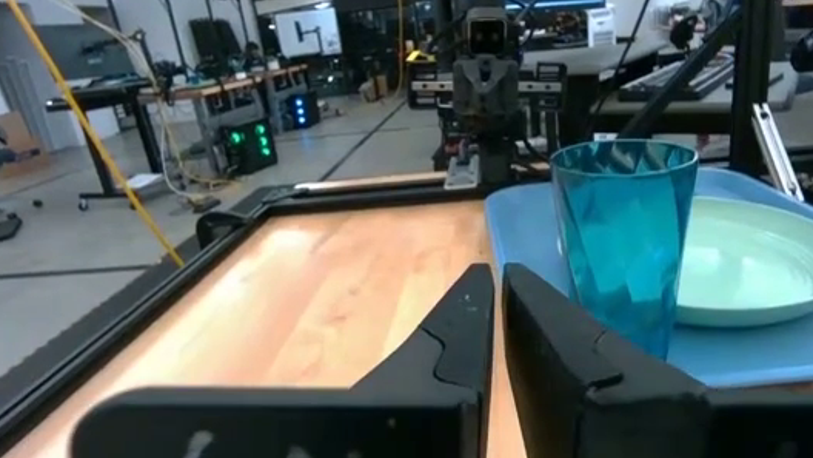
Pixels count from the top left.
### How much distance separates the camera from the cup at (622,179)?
The camera is 28.3 centimeters from the cup at (622,179).

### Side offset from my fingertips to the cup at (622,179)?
Estimate: 8.7 centimeters to the right.

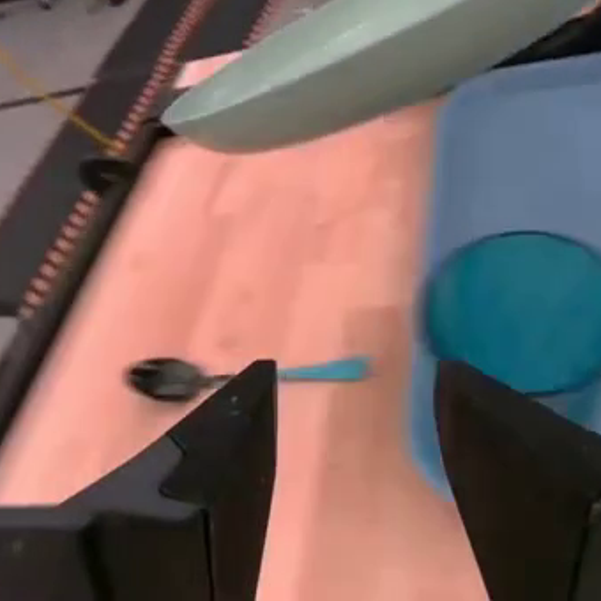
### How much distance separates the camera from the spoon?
The camera is 47.3 centimeters from the spoon.

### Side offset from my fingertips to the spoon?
Estimate: 12.4 centimeters to the left.

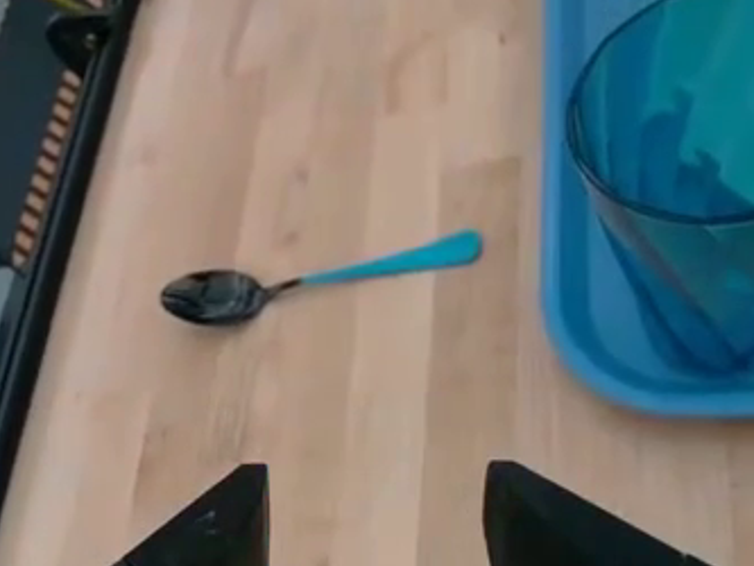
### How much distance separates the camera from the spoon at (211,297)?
The camera is 46.1 centimeters from the spoon.

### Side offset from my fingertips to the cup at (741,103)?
Estimate: 13.9 centimeters to the right.

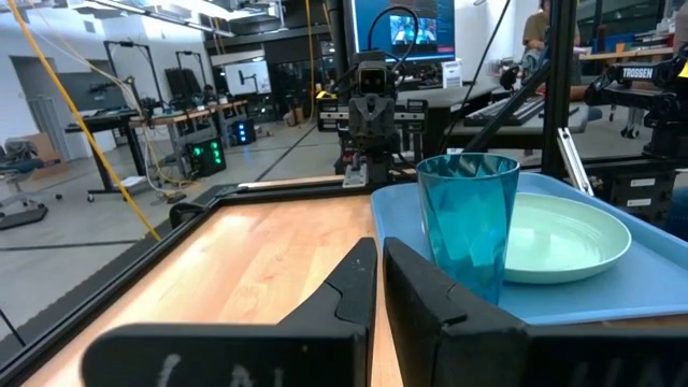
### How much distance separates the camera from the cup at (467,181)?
The camera is 28.4 centimeters from the cup.

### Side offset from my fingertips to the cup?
Estimate: 8.7 centimeters to the right.

